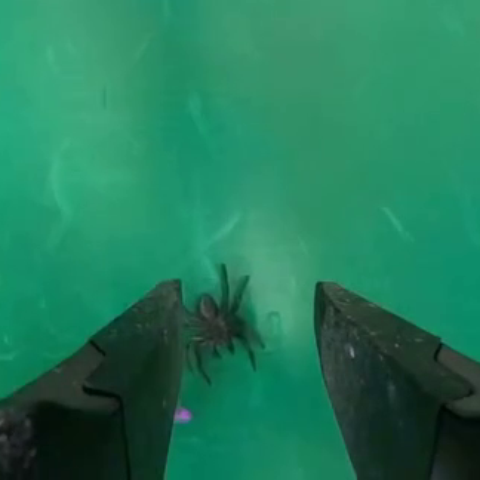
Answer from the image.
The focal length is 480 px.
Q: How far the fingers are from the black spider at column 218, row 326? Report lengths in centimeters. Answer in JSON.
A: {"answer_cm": 4.2}
